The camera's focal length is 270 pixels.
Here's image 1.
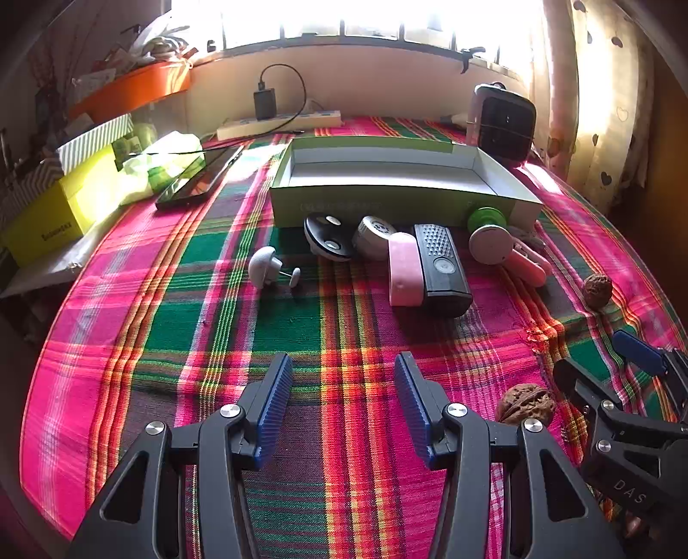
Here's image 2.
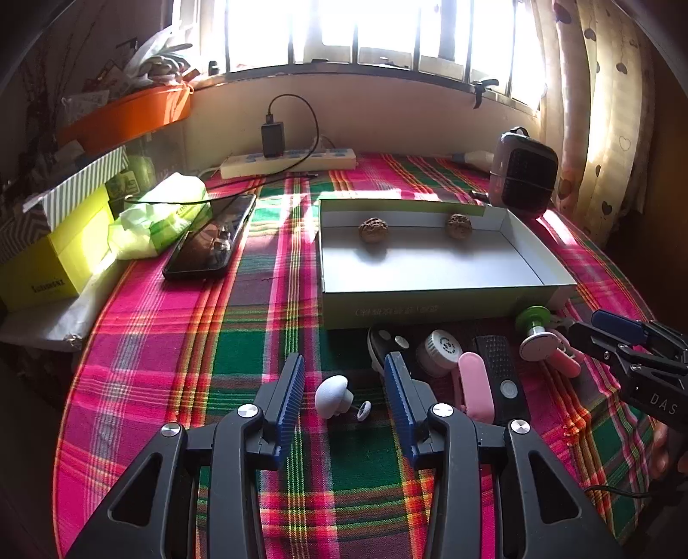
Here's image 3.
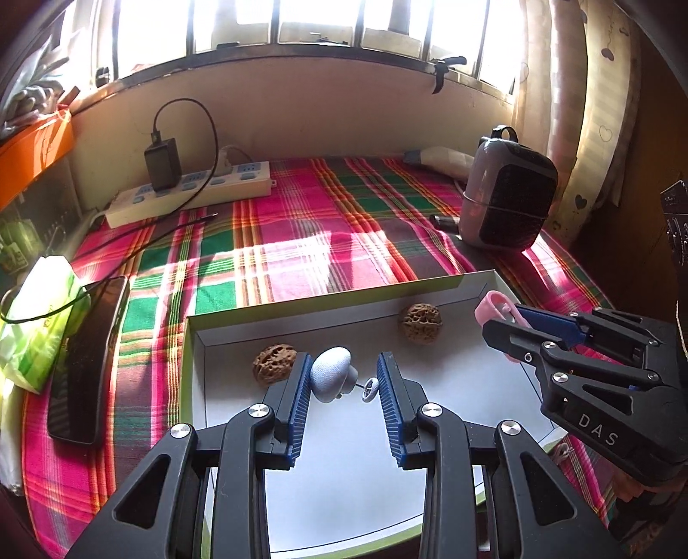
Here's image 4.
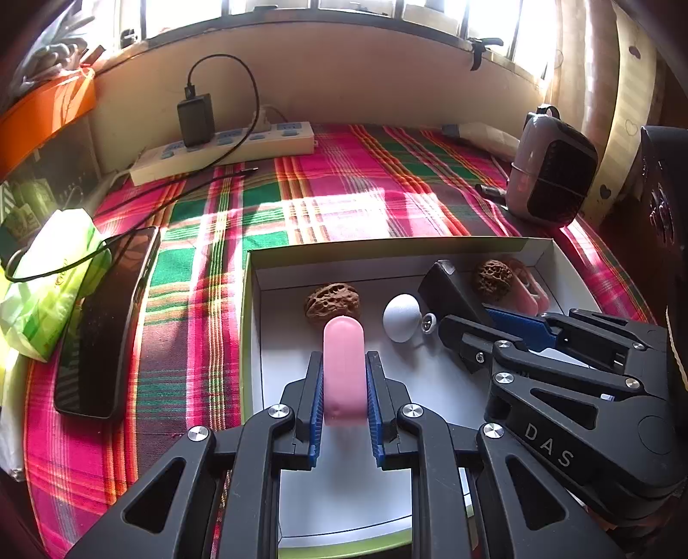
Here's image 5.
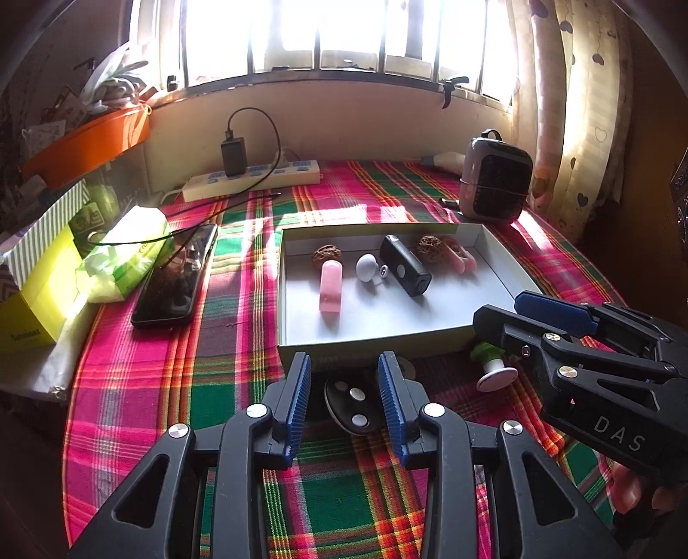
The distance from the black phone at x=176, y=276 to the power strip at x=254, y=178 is 9.6 inches.
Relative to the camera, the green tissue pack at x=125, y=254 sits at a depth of 8.7 inches.
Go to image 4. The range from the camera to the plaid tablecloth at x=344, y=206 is 8.9 inches.
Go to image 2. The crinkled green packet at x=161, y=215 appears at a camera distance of 9.6 inches.
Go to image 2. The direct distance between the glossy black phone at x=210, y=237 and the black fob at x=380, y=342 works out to 8.7 inches.
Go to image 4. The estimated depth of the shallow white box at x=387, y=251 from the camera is 6.1 inches.
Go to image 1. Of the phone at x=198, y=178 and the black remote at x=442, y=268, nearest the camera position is the black remote.
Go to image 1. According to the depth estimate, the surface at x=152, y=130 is 13.6 inches from the camera.
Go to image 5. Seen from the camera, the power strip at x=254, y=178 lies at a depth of 16.1 inches.
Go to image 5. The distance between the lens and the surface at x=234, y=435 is 2.5 inches.
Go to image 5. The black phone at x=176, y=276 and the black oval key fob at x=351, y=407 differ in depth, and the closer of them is the black oval key fob.
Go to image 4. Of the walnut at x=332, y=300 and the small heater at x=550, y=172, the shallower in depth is the walnut.
